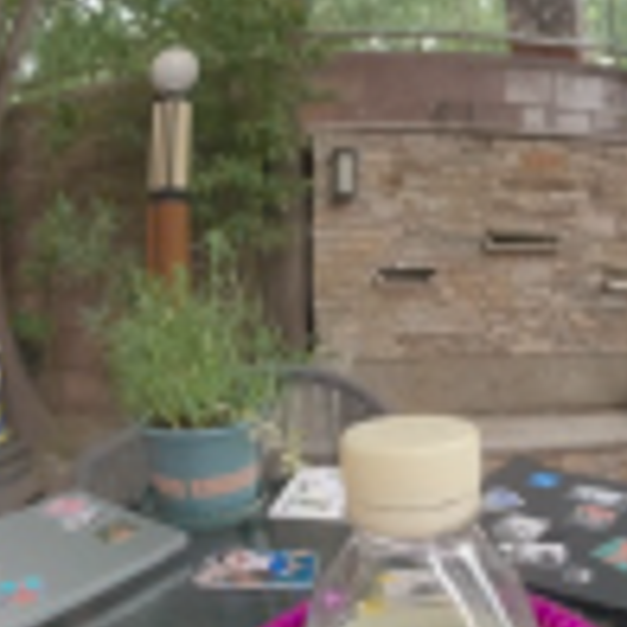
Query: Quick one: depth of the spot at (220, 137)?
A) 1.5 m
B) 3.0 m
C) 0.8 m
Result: B
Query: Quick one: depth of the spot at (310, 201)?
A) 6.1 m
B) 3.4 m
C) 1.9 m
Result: B
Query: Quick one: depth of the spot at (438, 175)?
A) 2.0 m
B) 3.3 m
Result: B
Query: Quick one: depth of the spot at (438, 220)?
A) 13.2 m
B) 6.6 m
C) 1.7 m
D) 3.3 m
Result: D
